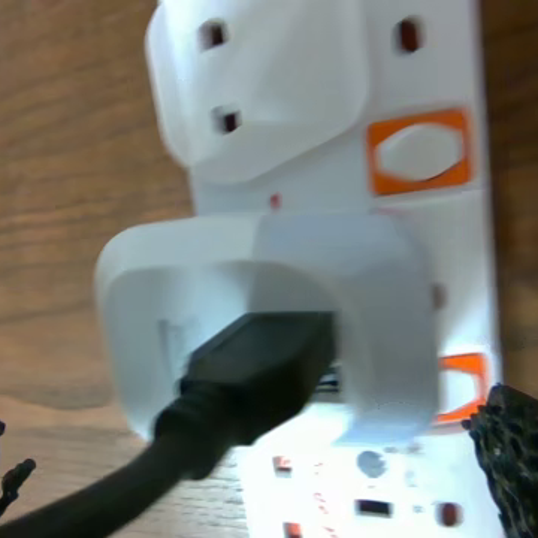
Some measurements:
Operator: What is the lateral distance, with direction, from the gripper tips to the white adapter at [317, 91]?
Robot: Right 0.8 in
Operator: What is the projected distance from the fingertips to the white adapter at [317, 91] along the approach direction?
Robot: About 1.4 in
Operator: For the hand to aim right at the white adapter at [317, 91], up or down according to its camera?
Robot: Up
